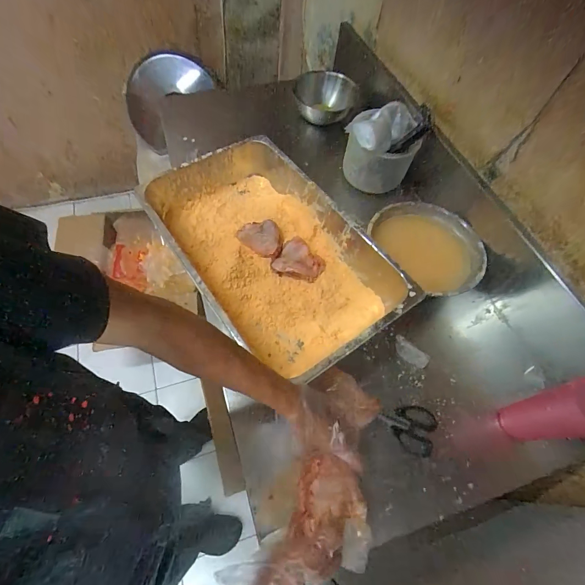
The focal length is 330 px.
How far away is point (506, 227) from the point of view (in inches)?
26.70

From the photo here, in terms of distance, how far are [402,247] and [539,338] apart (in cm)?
36.9

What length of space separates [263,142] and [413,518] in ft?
2.575

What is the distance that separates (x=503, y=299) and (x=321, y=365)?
1.486 feet

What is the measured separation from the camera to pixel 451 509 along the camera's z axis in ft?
1.746

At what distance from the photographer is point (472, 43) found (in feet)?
2.787

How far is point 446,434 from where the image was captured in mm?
585

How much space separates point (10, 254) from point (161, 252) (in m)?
1.370

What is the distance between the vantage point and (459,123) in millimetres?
753

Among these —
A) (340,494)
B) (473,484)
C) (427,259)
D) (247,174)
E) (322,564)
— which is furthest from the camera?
(247,174)

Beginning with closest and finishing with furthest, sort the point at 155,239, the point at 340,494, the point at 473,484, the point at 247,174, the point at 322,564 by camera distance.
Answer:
the point at 322,564
the point at 340,494
the point at 473,484
the point at 247,174
the point at 155,239

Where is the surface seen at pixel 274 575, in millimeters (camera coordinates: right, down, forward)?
(-21, 311, 366)

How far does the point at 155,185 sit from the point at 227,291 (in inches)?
11.70

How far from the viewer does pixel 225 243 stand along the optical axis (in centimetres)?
74.3

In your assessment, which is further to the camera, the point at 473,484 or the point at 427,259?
the point at 427,259

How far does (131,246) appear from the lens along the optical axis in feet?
4.903

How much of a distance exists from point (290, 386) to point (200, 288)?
23.4 cm

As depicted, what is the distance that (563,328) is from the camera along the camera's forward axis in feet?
2.421

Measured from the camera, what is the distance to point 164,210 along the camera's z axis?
0.736m

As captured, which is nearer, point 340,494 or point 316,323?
point 340,494

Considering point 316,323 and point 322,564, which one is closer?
point 322,564

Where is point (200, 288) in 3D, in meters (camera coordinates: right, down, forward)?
(-0.161, -0.008, 0.565)

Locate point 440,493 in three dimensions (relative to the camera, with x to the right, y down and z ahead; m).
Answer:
(0.235, 0.319, 0.540)
